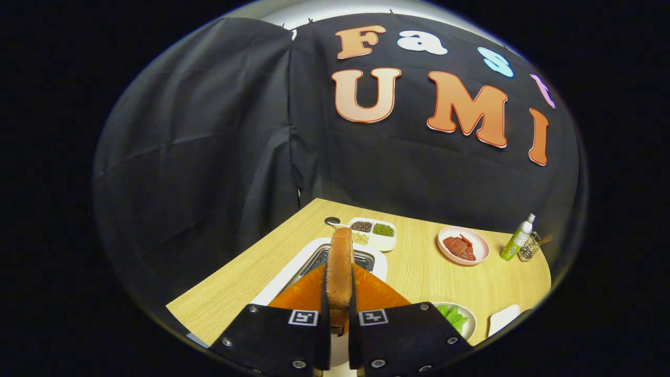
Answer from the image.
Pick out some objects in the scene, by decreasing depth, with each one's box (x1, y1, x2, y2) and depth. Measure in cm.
- orange letter: [332, 68, 401, 123], 72.1 cm
- white divided tray: [348, 217, 397, 252], 47.2 cm
- red meat: [443, 237, 476, 261], 41.6 cm

